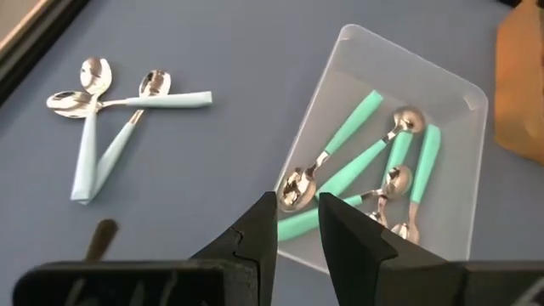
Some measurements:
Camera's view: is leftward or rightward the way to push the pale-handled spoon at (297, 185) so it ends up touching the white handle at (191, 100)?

leftward

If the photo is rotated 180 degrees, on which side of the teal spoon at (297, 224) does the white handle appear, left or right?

right

